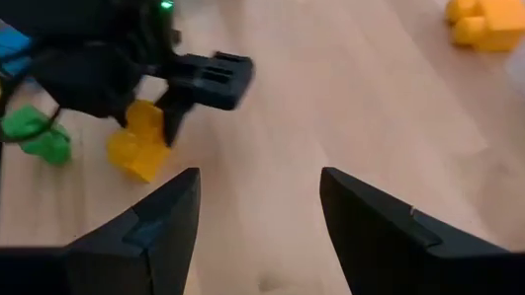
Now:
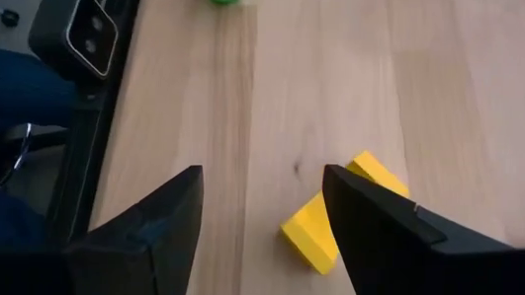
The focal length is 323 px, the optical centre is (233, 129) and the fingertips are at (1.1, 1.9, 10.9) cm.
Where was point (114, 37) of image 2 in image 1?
out of view
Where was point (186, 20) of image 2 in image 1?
[34, 187]
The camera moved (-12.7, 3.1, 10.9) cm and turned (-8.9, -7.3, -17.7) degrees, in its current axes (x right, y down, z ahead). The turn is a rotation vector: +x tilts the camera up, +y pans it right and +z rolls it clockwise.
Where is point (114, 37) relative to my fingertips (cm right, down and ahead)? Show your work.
Match in image 1: out of view, so can't triangulate
Depth by eye ≈ 22.4 cm
Right of the camera = (x − centre x) × depth / focal length = (114 − 233) × 22.4 / 323 = -8.3 cm
Down from the camera = (y − centre y) × depth / focal length = (37 − 129) × 22.4 / 323 = -6.4 cm
From the fingertips = (right, down, depth) − fingertips = (-8.3, -6.4, 22.4) − (1.1, 1.9, 10.9) = (-9.4, -8.3, 11.5) cm
Is that point where the fingertips would close? no
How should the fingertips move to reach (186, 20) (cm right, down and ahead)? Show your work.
Match in image 1: (34, 187)
Lens distortion: small
Corrected for the turn = (34, 187) rotated by (8.9, 7.3, 17.7) degrees = (87, 82)
Shift in x = 87 − 186 = -99 px
Pixels from centre = 87 − 233 = -146 px
Depth = (focal length × move right − pixels from centre × move ahead) / shift = (323 × (-12.7) − (-146) × 10.9) / (-99) = (-4102.1 − (-1591.4)) / (-99) = -2510.7 / (-99) = 25.4 cm
Right of the camera ≈ -3.8 cm
Down from the camera ≈ -8.7 cm
From the fingertips = (right, down, depth) − fingertips = (-3.8, -8.7, 25.4) − (1.1, 1.9, 10.9) = (-4.9, -10.6, 14.5) cm
Is that point where the fingertips would close? no
